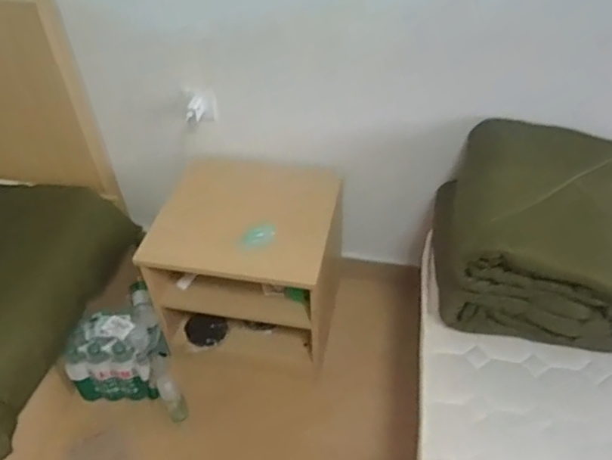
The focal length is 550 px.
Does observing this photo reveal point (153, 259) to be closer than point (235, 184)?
Yes

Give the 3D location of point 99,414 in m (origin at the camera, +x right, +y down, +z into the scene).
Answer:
(-0.601, 0.535, 1.603)

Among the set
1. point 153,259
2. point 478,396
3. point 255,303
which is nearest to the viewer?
point 478,396

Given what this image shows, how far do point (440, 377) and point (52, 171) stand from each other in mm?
1619

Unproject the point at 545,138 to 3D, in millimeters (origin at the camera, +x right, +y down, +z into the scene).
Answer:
(665, -253, 1532)

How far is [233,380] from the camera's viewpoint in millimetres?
1772

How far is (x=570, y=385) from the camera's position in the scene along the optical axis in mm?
1328

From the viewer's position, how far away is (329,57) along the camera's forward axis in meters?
1.70

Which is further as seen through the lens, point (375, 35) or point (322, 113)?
point (322, 113)

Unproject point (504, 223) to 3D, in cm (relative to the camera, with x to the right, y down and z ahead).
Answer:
(43.0, -1.4, 119.3)

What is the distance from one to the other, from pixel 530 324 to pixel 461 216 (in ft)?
1.03

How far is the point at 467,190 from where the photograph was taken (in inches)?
59.25

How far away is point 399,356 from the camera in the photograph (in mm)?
1800

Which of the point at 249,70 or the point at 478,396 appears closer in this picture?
the point at 478,396

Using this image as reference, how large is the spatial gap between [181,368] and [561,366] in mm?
1120

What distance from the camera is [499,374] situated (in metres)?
1.28

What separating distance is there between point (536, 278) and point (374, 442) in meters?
0.84

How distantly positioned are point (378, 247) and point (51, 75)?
4.061ft

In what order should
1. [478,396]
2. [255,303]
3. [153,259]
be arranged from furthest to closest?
[255,303], [153,259], [478,396]

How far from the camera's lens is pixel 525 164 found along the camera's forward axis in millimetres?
1539

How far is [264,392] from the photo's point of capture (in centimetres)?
178.6

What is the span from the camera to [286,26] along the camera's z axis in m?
1.74

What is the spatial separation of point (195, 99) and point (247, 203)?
0.35 m
